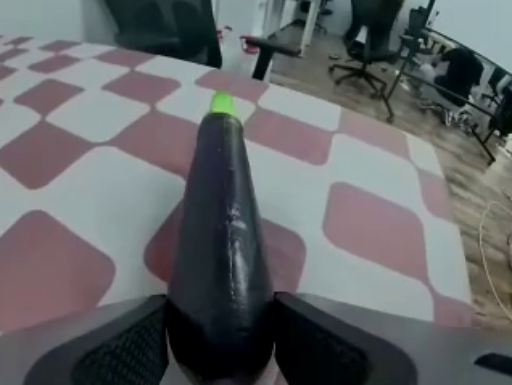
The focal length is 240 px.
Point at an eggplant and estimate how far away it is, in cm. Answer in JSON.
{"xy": [224, 242], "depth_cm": 10.0}
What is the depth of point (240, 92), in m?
0.269
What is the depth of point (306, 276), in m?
0.126
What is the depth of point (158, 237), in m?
0.136
